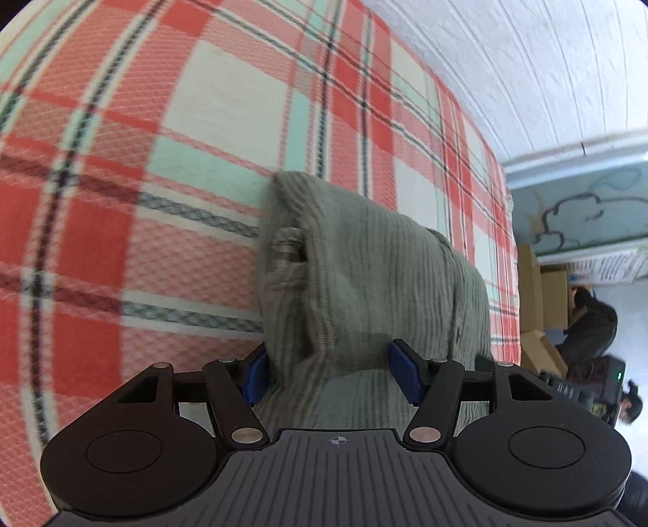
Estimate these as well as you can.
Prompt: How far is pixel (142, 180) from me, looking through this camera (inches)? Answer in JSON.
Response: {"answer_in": 5}

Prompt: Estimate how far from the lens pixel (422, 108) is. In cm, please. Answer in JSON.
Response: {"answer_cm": 33}

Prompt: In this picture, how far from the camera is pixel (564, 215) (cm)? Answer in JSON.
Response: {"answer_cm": 90}

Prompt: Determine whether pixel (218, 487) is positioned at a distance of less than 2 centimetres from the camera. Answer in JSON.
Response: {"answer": false}

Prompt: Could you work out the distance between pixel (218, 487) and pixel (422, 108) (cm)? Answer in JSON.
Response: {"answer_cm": 41}

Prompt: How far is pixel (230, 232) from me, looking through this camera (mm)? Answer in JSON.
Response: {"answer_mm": 148}

